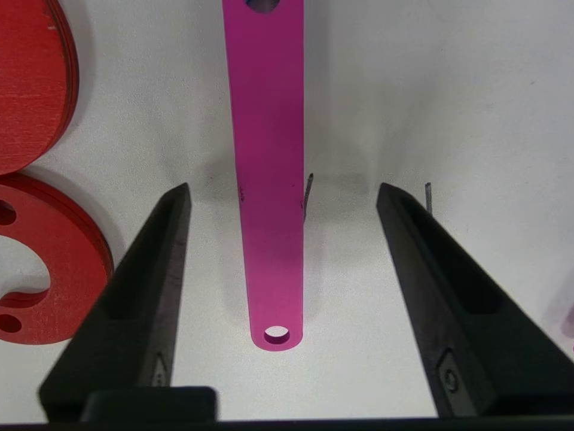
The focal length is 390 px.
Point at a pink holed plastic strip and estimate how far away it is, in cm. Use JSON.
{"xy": [262, 35], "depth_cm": 9.6}
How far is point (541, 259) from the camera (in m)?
0.143
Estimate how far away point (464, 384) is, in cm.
7.5
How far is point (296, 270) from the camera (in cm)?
13.3
